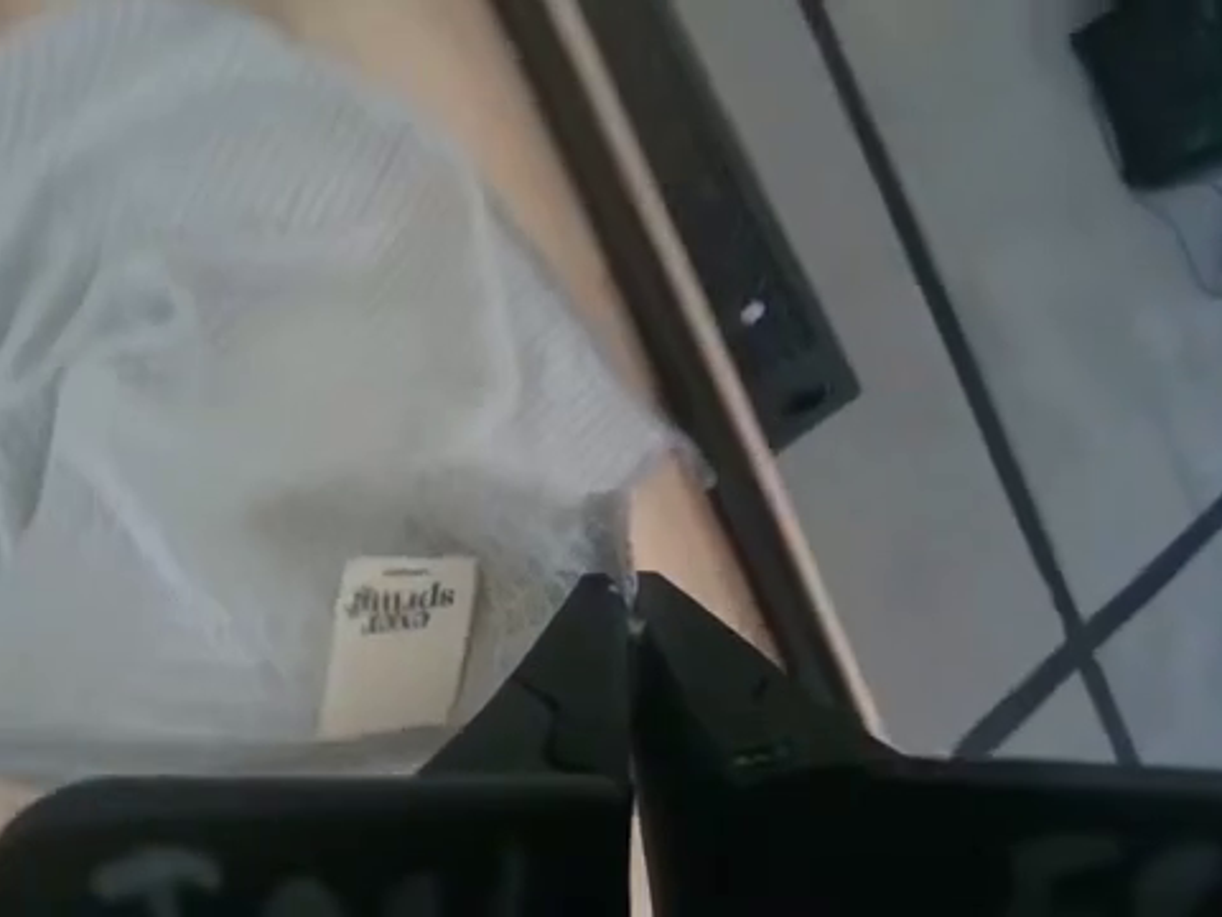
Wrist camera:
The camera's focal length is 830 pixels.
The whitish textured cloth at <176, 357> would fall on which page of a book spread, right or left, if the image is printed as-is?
left
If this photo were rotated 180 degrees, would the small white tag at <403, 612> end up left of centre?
no
